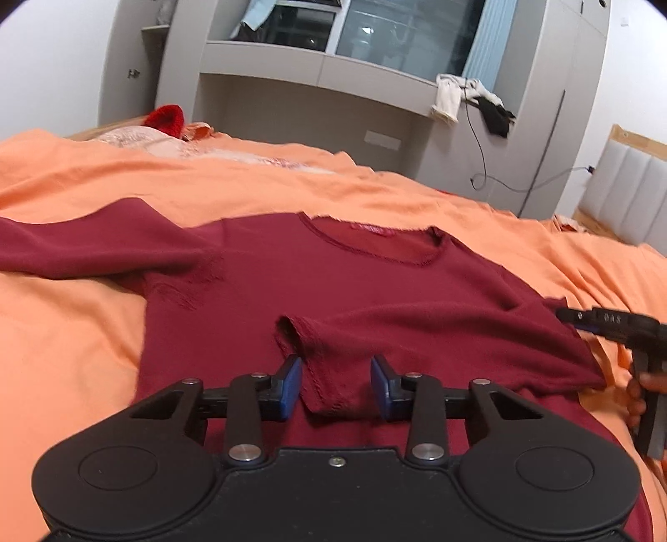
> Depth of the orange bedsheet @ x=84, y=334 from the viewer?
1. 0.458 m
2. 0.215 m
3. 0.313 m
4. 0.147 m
4. 0.147 m
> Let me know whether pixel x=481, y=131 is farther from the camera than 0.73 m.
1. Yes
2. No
1. Yes
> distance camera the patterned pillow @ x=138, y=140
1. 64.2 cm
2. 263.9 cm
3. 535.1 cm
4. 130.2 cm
1. 64.2 cm
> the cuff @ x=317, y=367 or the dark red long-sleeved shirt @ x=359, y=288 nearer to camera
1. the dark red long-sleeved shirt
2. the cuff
2. the cuff
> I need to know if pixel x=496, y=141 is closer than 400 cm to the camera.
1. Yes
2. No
1. Yes
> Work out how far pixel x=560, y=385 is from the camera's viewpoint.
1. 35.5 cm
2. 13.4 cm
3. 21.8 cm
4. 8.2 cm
3. 21.8 cm
